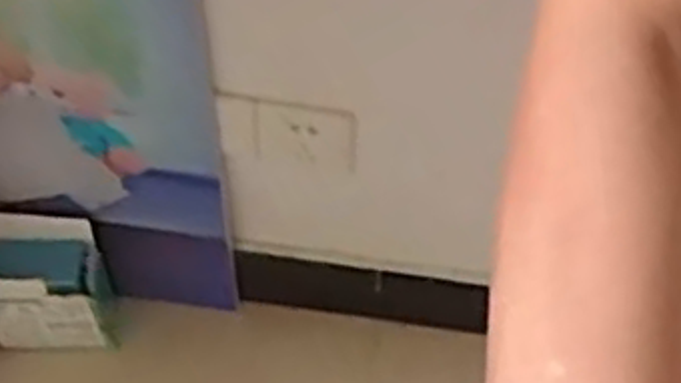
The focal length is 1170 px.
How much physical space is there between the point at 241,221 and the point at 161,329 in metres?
0.172

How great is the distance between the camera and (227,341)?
4.022 ft

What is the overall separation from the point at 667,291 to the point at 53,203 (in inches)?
35.70

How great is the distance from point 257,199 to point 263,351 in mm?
183

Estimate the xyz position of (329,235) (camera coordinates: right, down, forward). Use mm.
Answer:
(-11, 44, 1156)

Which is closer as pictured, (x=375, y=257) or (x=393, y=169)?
(x=393, y=169)

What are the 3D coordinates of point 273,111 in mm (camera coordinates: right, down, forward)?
(-57, -69, 1027)

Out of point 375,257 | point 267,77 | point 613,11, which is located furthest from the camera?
point 375,257

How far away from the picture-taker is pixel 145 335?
123.1cm

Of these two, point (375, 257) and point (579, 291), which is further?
point (375, 257)

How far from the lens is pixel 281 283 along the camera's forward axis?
1226mm

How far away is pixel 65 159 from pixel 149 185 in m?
0.078

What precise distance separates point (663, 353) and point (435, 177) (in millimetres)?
742

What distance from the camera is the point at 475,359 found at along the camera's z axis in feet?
3.891

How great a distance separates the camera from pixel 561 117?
0.314 meters

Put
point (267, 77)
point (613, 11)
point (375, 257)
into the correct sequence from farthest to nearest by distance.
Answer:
point (375, 257), point (267, 77), point (613, 11)

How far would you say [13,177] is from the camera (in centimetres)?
112.8

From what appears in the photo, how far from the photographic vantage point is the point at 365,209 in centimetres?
111.7

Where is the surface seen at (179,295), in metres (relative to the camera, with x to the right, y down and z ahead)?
(-0.169, 0.110, 1.242)

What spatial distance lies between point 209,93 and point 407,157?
0.593ft

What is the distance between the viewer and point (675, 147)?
1.031 feet

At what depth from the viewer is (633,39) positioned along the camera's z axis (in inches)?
11.91

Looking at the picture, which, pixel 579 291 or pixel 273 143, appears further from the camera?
pixel 273 143
